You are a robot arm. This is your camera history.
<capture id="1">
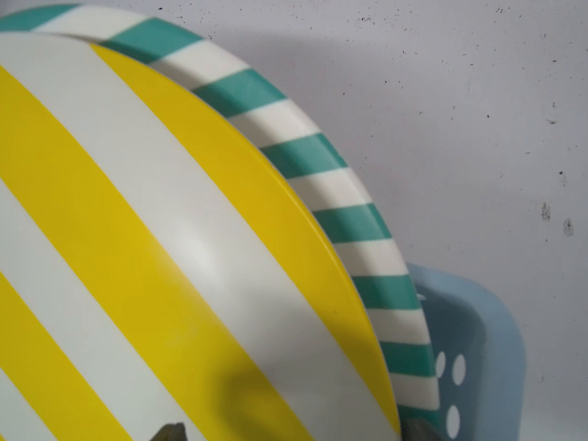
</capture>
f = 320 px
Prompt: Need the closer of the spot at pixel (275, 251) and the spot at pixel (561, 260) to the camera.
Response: The spot at pixel (275, 251)

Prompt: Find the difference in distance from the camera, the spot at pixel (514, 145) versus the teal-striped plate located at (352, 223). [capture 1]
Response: Approximately 11.1 centimetres

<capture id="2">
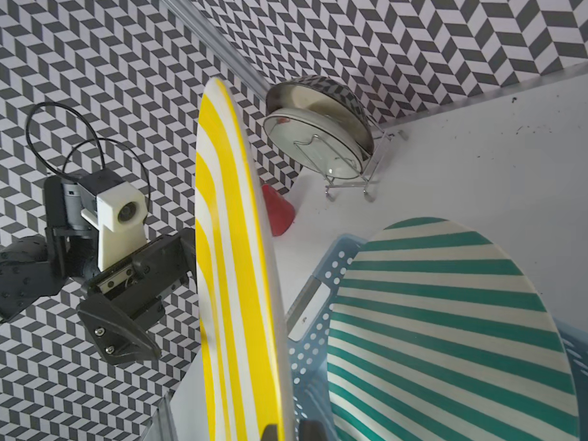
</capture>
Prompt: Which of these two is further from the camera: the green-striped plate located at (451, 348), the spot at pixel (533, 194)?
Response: The spot at pixel (533, 194)

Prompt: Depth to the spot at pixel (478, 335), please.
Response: Approximately 22.5 centimetres

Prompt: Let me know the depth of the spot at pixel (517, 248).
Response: Approximately 32.9 centimetres

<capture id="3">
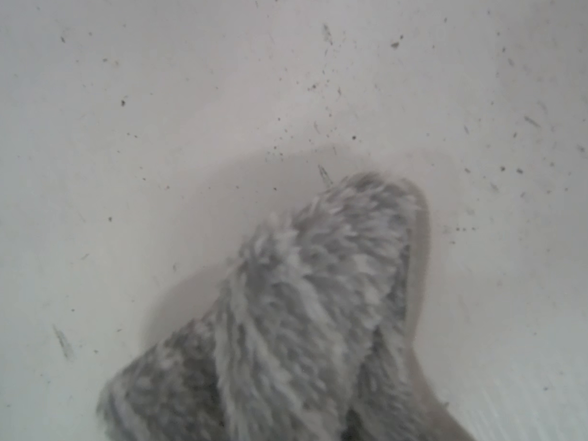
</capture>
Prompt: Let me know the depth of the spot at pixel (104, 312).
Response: Approximately 9.6 centimetres

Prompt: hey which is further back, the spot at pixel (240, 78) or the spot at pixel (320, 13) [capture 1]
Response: The spot at pixel (320, 13)

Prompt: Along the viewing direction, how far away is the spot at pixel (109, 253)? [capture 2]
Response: Approximately 29.0 centimetres

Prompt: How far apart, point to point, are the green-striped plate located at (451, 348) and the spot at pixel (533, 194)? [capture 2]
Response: Approximately 19.9 centimetres

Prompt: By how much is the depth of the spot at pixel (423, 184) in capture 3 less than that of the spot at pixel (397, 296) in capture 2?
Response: 18.8 centimetres

